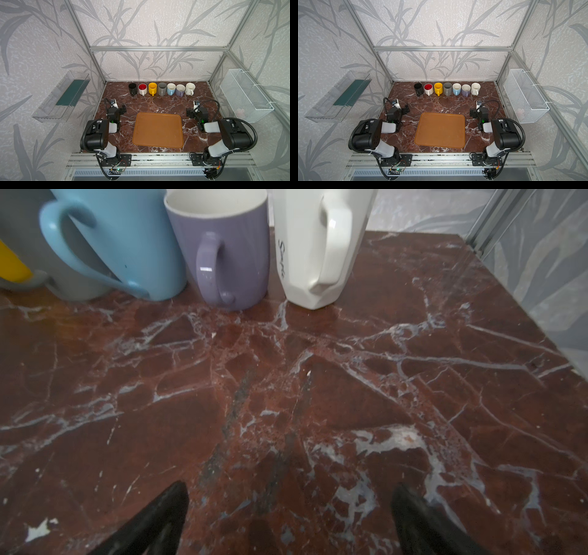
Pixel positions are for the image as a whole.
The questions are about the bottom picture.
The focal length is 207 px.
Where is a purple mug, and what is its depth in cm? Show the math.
Position in the image: (222, 251)
Endpoints: (181, 250), (269, 248)
Size in pixels = √((269 - 181)² + (250 - 248)²) = 88 px
Real size ≈ 7.7 cm
Depth = focal length × real size / size in pixels = 207 × 7.7 / 88 = 18.1 cm
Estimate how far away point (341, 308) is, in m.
0.23
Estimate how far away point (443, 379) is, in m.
0.18
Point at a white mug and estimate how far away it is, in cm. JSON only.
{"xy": [314, 243], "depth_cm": 16.3}
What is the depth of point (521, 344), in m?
0.21
